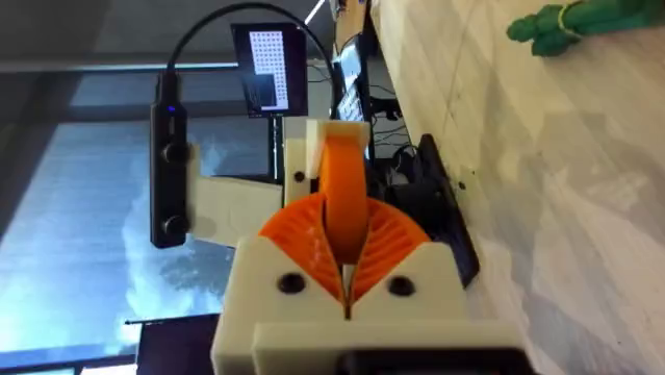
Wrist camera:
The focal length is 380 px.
Q: In this picture, how far from the camera is the dark green vegetable at (x=583, y=22)? [centimeters]
A: 21.2
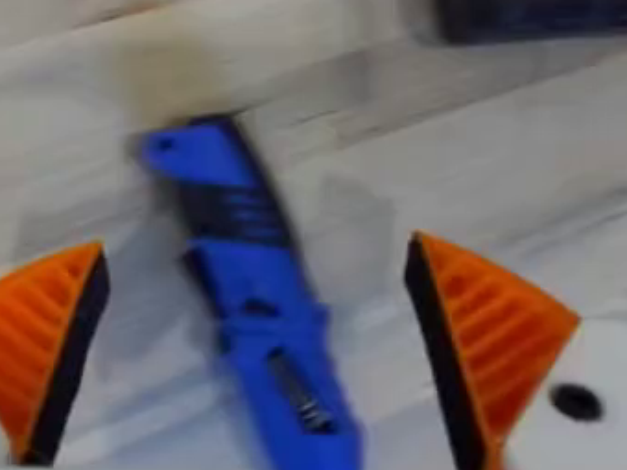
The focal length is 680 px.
Q: In this picture, how far from the camera is point (x=229, y=314)? [centimeters]
A: 30.2
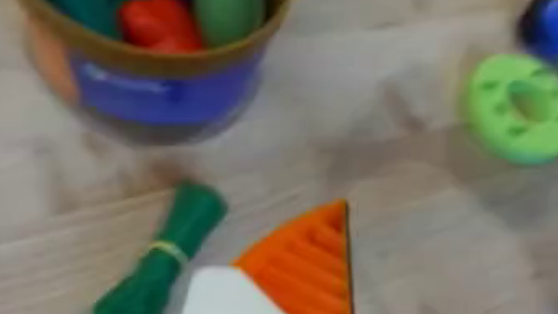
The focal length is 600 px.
Q: In this picture, how far from the camera is the vegetable at (x=149, y=273)? [centimeters]
A: 30.5
